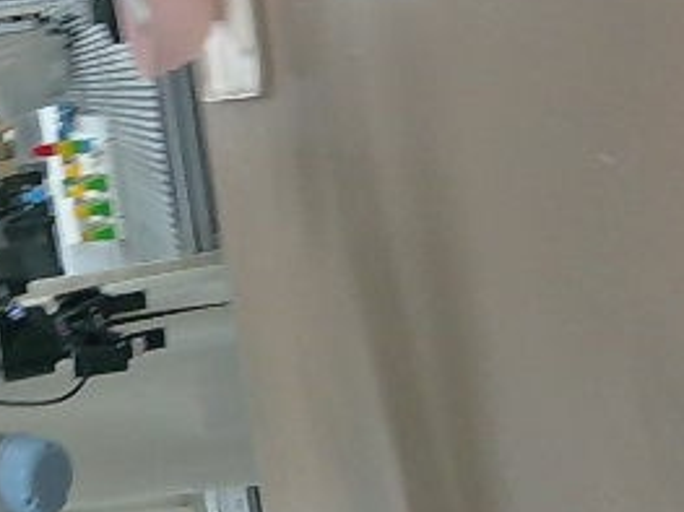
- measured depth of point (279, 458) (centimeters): 150.6
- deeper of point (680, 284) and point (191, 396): point (191, 396)
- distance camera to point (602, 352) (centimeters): 63.1
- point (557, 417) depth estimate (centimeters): 69.9
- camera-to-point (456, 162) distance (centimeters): 76.4
